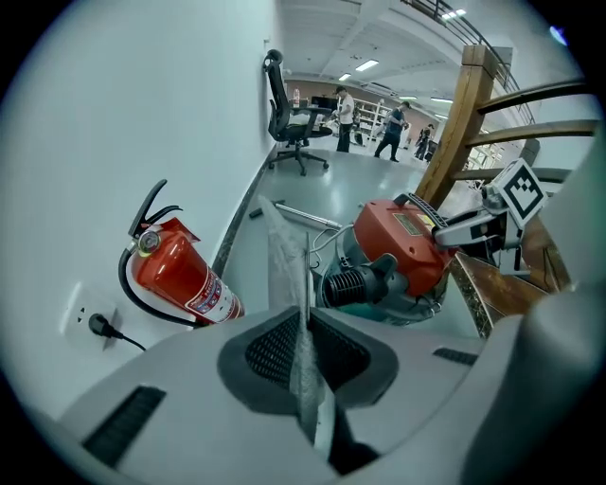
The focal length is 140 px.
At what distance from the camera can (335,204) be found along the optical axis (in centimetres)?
105.1

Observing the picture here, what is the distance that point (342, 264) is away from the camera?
28.4cm

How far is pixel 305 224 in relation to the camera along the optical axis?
0.838 metres

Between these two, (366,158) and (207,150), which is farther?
(366,158)

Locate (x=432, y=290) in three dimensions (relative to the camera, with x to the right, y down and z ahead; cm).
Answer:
(25.5, 10.0, 21.5)

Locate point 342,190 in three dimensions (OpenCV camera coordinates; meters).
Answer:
(0.353, -0.440, 1.216)

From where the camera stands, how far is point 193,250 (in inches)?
9.64

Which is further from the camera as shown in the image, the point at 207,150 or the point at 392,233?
the point at 207,150

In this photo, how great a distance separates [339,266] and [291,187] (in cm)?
104.0

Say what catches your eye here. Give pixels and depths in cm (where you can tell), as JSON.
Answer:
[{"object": "office chair", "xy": [294, 119], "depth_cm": 105.4}, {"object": "red vacuum cleaner", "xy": [408, 242], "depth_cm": 19.5}, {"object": "red fire extinguisher", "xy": [180, 275], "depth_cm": 20.7}, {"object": "grey dust bag", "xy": [283, 255]}]

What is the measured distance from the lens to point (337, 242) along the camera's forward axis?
1.115ft

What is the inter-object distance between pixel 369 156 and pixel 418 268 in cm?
287.5

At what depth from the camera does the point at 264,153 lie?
1345 mm

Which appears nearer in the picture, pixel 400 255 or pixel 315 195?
pixel 400 255

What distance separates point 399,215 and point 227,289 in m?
0.476

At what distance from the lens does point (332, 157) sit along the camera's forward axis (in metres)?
1.916

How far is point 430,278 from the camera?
187 mm

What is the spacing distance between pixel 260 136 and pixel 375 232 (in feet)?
4.550
